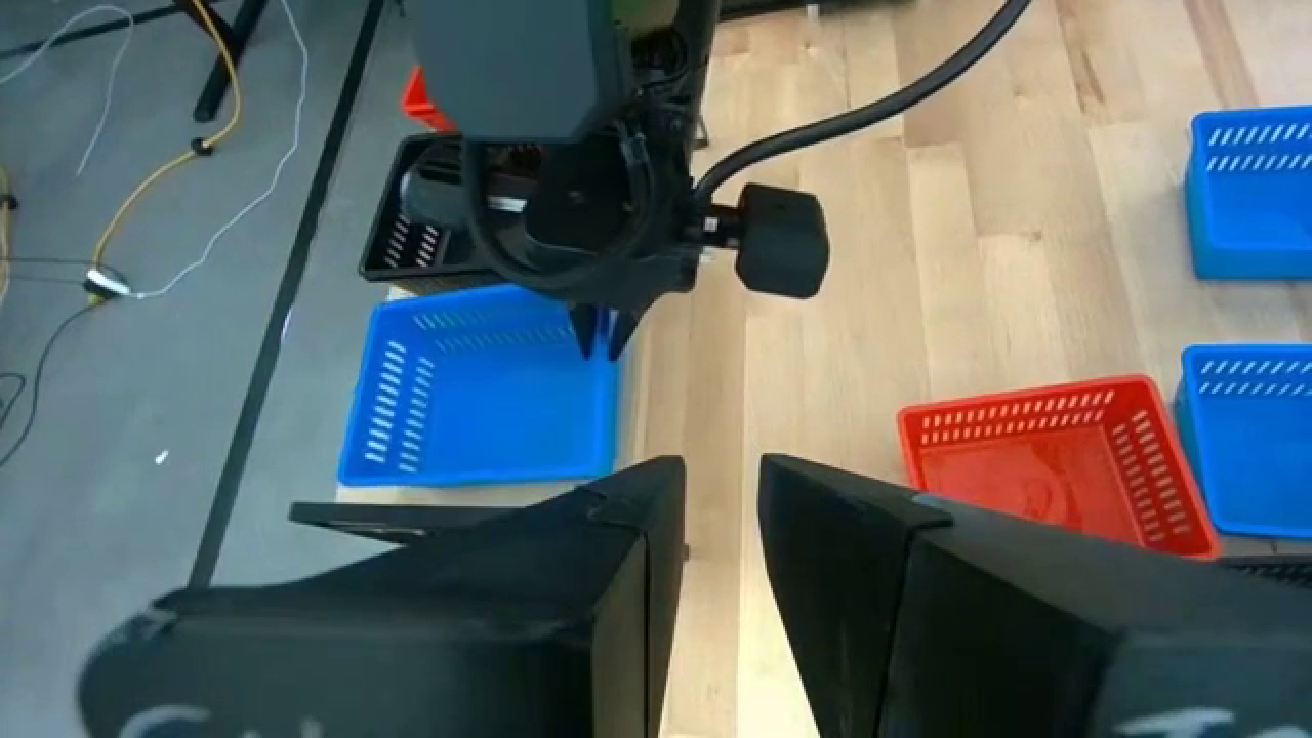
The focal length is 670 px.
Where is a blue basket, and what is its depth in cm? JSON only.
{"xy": [1251, 160], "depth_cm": 50.2}
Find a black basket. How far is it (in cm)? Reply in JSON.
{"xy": [417, 257], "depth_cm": 48.0}
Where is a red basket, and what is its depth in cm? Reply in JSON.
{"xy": [1058, 454], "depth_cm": 46.5}
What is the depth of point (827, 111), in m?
0.653
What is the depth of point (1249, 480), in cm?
42.4
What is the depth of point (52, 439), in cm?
184.9
